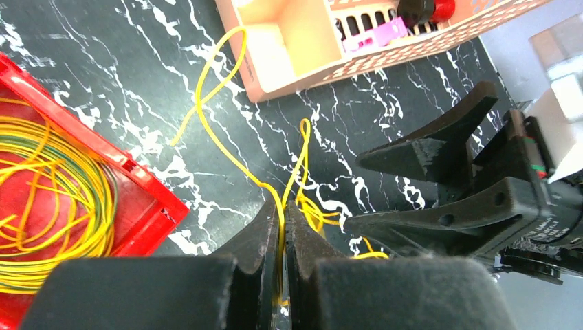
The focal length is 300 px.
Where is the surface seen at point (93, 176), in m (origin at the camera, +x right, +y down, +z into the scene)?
(-0.158, 0.007, 0.242)

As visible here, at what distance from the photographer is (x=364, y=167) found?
0.935 ft

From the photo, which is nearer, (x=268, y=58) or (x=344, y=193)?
(x=268, y=58)

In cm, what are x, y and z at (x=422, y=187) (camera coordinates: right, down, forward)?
(18.6, 2.7, 40.4)

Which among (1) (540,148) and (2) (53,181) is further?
(2) (53,181)

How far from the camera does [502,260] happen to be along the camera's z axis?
1.130 ft

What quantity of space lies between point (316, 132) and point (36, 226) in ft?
0.89

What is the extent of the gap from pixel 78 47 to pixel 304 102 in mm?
219

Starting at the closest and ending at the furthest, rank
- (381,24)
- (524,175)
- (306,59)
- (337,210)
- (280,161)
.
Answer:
(524,175) → (306,59) → (280,161) → (337,210) → (381,24)

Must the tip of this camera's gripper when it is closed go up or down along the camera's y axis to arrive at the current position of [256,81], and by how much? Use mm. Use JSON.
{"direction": "up", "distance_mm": 99}

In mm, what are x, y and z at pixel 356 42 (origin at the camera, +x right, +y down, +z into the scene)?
(83, -148, 348)

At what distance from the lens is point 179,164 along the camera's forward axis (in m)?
0.28

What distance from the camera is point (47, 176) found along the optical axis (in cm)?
23.5

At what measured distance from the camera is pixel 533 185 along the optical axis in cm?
15.5

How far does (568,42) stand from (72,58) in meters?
0.34

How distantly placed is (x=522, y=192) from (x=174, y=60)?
0.29 m

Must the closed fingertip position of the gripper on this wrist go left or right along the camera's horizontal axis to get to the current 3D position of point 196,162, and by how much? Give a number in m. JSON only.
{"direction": "left", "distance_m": 0.085}

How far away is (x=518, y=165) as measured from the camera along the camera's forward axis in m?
0.17

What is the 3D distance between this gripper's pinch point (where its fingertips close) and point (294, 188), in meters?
0.18

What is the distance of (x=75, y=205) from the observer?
9.46 inches

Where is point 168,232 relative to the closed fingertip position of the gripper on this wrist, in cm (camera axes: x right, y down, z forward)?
(-9.5, 3.6, 9.4)

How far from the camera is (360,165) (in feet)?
0.93

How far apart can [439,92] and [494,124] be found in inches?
5.12

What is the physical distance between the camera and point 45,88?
0.796 ft

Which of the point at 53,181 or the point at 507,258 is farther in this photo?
the point at 507,258

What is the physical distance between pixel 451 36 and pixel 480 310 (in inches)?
15.15

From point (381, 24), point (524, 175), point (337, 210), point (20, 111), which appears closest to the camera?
point (524, 175)
